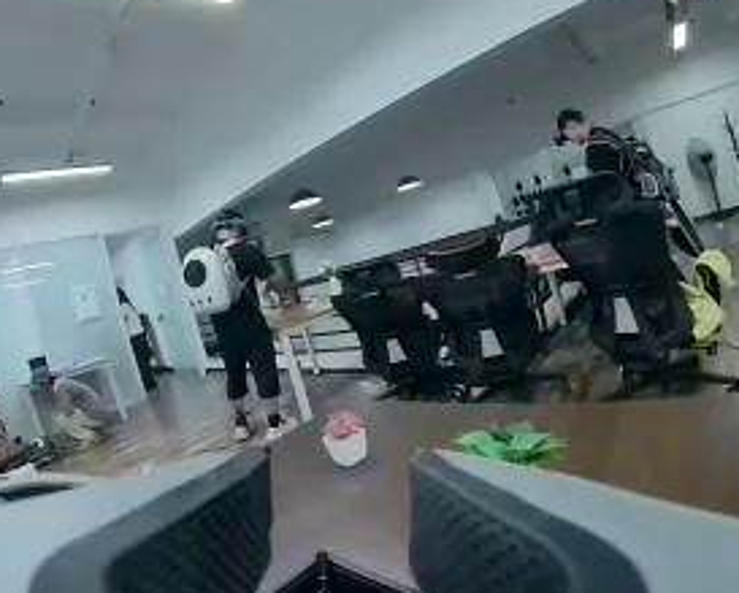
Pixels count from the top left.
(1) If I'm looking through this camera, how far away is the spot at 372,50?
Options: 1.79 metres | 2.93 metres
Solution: 2.93 metres
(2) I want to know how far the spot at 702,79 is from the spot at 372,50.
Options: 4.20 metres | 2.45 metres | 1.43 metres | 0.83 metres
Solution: 4.20 metres
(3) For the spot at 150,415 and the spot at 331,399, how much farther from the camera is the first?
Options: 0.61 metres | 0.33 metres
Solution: 0.61 metres
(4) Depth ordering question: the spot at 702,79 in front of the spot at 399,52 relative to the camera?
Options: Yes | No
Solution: No
